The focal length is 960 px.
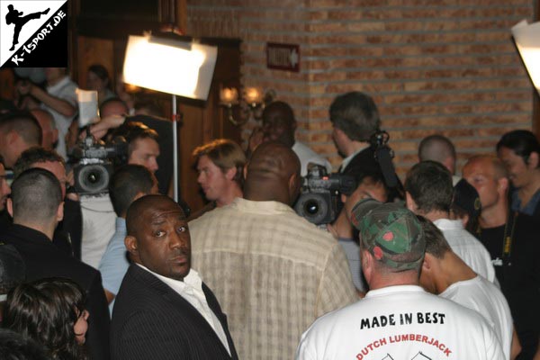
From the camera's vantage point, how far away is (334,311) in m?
3.36

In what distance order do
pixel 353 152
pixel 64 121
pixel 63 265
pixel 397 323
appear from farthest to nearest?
pixel 64 121
pixel 353 152
pixel 63 265
pixel 397 323

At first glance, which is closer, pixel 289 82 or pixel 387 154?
pixel 387 154

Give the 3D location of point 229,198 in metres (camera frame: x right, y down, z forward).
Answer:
(-0.27, 0.12, 6.32)

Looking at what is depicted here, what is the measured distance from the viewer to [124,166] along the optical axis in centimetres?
557

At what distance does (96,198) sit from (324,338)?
3101 mm

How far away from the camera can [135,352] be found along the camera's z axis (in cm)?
359

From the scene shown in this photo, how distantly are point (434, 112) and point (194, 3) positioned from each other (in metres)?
3.15

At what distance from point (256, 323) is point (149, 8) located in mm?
7105

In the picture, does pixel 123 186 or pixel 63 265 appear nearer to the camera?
pixel 63 265

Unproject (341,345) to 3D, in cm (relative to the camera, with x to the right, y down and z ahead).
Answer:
(24, 56, 327)

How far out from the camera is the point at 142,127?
6.81 metres

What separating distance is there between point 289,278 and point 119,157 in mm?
2422

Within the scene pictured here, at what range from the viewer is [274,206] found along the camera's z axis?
4.59 m

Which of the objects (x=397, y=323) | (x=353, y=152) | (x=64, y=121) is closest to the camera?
(x=397, y=323)

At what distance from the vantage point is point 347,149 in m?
6.61

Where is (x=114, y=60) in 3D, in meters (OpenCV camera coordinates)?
(-2.04, -1.57, 12.66)

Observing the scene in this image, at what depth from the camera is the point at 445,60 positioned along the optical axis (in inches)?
333

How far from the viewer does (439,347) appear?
3262 mm

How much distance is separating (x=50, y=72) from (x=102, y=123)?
414 cm

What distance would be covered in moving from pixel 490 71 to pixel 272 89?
1955mm

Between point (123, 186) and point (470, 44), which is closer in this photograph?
point (123, 186)

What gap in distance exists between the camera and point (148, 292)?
3.76 metres
